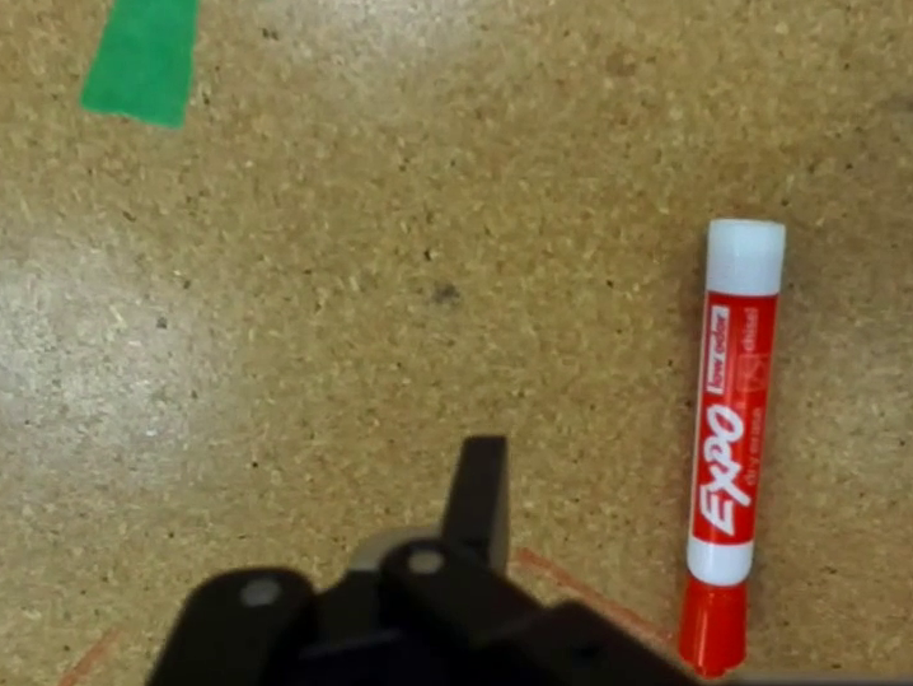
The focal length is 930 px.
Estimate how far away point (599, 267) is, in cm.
23.8
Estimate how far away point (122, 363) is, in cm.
23.5
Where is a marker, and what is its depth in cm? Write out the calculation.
Pixel: (731, 418)
Edge pixels: (699, 446), (762, 450)
Apparent span = sqrt((762 - 699)^2 + (450 - 446)^2) = 63 px
Actual span ≈ 1.6 cm
Depth = focal length * actual span / apparent span = 930 * 1.6 / 63 = 23.6 cm
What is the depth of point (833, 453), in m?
0.256
